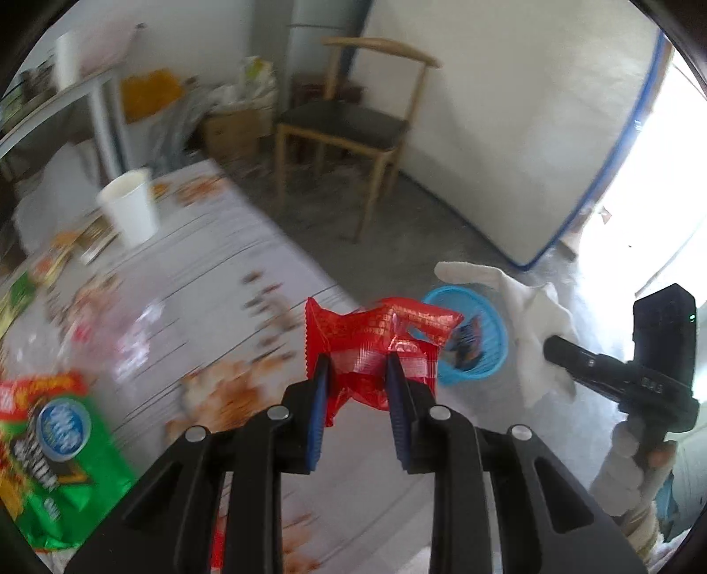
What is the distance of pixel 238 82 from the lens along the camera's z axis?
127.4 cm

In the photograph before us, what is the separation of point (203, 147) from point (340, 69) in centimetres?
94.9

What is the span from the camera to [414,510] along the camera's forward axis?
165 mm

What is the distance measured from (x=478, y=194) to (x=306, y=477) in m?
1.24

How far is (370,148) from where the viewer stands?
67.7 centimetres

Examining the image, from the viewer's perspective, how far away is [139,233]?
10.21 inches

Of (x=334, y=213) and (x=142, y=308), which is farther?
(x=334, y=213)

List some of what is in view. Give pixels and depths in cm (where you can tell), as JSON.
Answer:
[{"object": "wooden chair", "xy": [349, 128], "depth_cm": 70.9}, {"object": "crumpled red wrapper", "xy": [376, 349]}, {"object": "green snack bag", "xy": [53, 446]}, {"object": "blue basket", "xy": [482, 353], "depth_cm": 62.7}, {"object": "tissue", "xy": [530, 318], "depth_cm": 15.2}, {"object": "clear plastic bag", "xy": [111, 336]}]

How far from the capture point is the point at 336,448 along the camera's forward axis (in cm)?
18.8

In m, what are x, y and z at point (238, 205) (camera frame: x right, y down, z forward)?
(-0.158, -0.124, 0.334)

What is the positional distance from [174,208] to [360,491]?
0.41 metres

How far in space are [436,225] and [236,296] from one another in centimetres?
105.6

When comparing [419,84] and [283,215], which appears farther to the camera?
[283,215]

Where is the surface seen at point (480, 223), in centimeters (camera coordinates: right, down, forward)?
(59.2, -34.0, 113.2)

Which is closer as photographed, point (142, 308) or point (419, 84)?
point (142, 308)

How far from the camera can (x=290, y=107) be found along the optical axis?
121.4 cm

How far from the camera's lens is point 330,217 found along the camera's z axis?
104.3cm

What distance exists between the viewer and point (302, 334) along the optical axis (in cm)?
24.2
